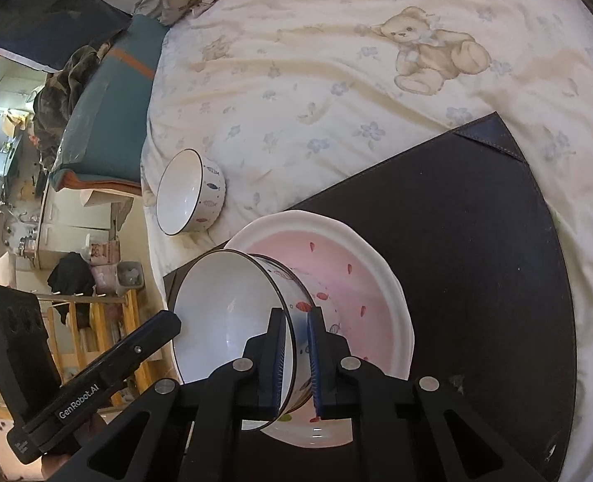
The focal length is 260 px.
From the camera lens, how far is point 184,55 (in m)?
0.49

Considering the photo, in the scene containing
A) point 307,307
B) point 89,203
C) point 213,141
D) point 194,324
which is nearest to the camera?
point 307,307

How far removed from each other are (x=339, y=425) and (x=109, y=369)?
16.5 centimetres

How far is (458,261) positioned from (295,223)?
0.13 metres

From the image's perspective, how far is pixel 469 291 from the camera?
5.96 inches

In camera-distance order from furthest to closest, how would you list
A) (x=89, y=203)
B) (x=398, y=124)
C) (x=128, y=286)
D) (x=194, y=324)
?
(x=128, y=286) → (x=89, y=203) → (x=398, y=124) → (x=194, y=324)

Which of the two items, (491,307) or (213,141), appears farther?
(213,141)

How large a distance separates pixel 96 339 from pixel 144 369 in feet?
1.98

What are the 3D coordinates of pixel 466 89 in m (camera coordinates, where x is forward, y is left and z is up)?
(0.158, -0.148, 0.135)

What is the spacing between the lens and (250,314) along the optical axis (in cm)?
17.3

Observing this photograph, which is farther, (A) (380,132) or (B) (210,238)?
(B) (210,238)

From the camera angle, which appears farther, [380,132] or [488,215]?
[380,132]

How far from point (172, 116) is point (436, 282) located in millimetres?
513

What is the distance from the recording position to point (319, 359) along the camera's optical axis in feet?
0.28

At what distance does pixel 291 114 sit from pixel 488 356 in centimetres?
30.4

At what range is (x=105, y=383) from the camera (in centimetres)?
9.2

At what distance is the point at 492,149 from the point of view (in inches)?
5.79

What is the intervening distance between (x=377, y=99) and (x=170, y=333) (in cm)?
26.6

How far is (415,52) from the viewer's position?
0.18m

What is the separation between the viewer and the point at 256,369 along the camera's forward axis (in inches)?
3.11

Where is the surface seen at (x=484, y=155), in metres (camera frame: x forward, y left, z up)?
(0.151, -0.146, 0.068)

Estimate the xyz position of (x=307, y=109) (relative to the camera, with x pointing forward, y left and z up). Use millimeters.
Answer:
(257, -12, 145)

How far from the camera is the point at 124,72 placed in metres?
0.48
